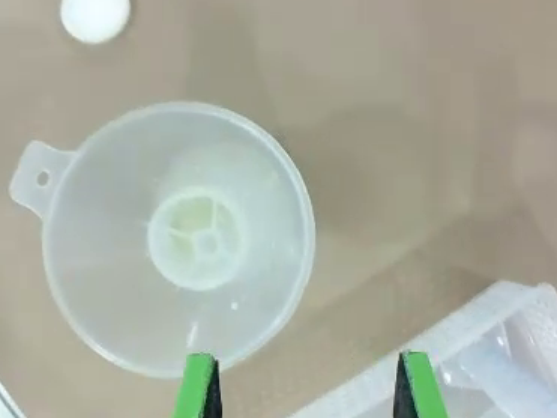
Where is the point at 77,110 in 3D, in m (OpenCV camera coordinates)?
(-0.155, -0.078, 0.399)

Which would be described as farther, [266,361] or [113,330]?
[266,361]

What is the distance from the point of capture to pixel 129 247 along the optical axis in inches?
8.95

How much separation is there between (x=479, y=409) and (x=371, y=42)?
1.027ft

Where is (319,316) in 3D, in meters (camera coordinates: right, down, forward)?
(0.031, 0.083, 0.414)

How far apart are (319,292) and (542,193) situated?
200mm

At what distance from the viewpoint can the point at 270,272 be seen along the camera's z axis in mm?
212

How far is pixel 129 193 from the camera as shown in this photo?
221mm

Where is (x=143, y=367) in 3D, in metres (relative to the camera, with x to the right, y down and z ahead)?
(-0.049, 0.056, 0.185)

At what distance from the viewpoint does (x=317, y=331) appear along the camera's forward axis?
0.414 m

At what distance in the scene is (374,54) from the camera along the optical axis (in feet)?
1.304

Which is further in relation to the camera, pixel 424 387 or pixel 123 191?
pixel 123 191

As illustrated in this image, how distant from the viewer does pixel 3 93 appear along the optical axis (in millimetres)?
397

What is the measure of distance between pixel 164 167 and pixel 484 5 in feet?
1.015

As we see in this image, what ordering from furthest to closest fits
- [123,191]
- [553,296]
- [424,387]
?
[553,296] → [123,191] → [424,387]

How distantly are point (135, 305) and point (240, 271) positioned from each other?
50 millimetres

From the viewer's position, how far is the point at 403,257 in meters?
0.410

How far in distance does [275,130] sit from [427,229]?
138mm

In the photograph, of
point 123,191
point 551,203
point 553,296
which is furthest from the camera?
point 551,203

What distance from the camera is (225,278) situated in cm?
24.2

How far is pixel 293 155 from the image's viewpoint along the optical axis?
0.403m

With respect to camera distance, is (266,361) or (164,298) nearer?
(164,298)

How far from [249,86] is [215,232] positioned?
0.188 metres
